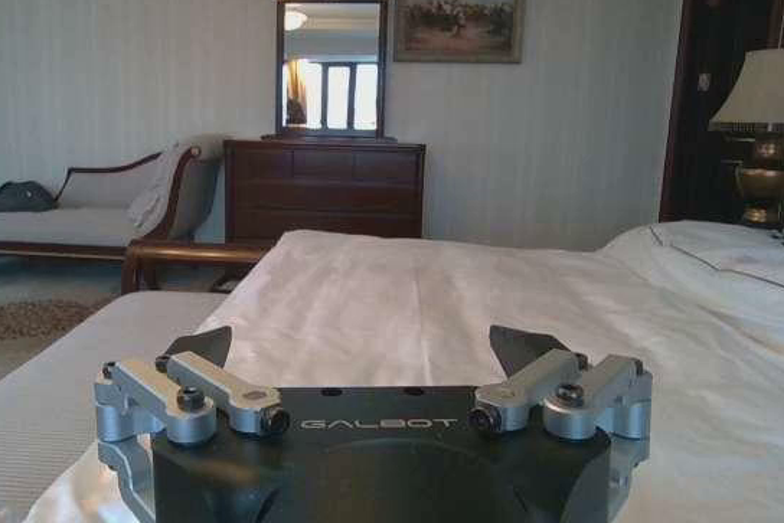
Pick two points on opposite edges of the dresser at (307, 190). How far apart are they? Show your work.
Physical span ≈ 113.1 cm
Edge pixels: (226, 190), (422, 190)
Span in the image = 422 - 226 = 196 px
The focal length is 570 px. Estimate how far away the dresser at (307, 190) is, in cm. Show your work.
Distance from the camera = focal length * physical span / span in the image = 570 * 113.1 / 196 = 328.9 cm
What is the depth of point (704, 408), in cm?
76.2
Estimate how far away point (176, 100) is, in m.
3.719
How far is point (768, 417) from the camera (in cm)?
73.5
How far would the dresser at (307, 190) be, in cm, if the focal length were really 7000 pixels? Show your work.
Distance from the camera = focal length * physical span / span in the image = 7000 * 113.1 / 196 = 4039.3 cm
